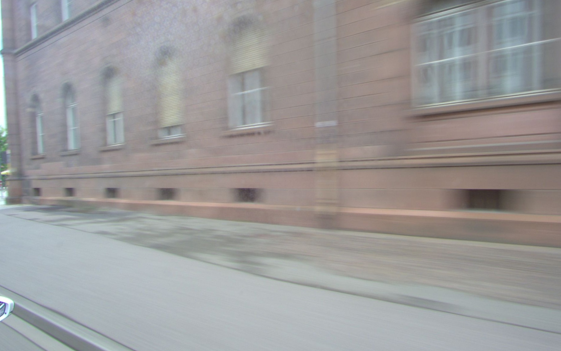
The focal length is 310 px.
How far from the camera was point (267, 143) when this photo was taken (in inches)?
302

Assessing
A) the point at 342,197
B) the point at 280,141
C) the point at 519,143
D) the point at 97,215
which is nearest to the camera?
the point at 519,143

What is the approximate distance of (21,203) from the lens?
15.0 meters

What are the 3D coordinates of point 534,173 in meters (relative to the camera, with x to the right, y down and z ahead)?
(3.97, -0.03, 4.75)

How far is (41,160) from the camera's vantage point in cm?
1480

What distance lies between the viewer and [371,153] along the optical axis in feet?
20.6

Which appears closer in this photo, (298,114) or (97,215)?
(298,114)

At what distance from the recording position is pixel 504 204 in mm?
5225

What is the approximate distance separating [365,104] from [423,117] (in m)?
1.13

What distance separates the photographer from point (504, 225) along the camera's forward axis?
4.88 metres

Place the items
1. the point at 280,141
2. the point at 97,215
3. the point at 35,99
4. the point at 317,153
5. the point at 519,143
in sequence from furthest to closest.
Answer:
1. the point at 35,99
2. the point at 97,215
3. the point at 280,141
4. the point at 317,153
5. the point at 519,143

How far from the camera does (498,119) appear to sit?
528 cm

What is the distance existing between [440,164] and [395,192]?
3.04 feet

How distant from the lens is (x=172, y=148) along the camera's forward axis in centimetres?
962

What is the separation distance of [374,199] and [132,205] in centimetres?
813

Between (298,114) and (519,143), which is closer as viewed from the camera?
(519,143)

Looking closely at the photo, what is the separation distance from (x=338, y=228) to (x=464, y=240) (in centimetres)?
231

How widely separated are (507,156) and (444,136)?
3.47 ft

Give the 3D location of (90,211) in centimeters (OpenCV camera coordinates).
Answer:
(-712, 129, 1173)

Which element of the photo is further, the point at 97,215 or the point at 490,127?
the point at 97,215

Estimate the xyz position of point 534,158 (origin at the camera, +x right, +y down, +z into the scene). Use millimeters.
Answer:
(3987, -249, 4770)

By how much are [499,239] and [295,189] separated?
3933 millimetres

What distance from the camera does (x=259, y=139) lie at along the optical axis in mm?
7787
